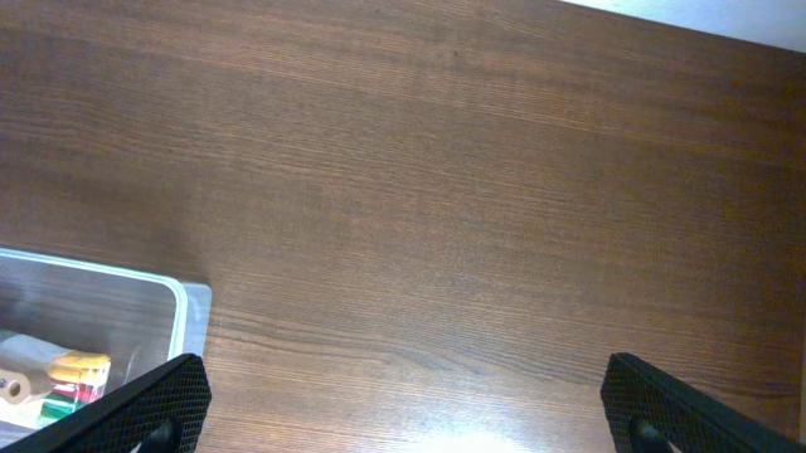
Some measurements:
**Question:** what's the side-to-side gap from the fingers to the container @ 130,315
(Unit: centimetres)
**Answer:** left 25.7

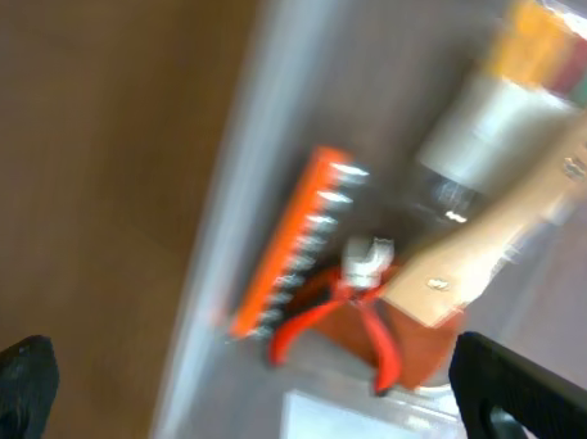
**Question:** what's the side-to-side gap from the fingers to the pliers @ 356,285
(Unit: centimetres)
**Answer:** right 5.2

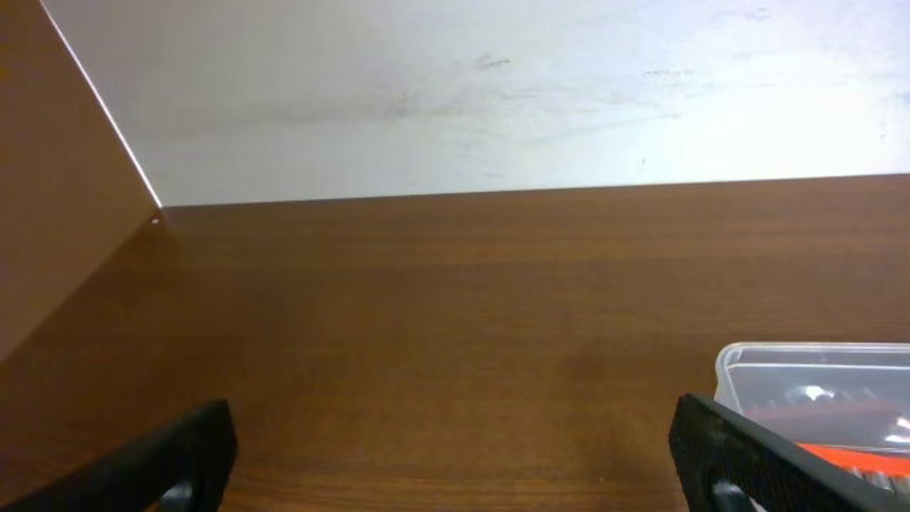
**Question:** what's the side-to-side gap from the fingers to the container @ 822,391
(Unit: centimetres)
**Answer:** right 23.5

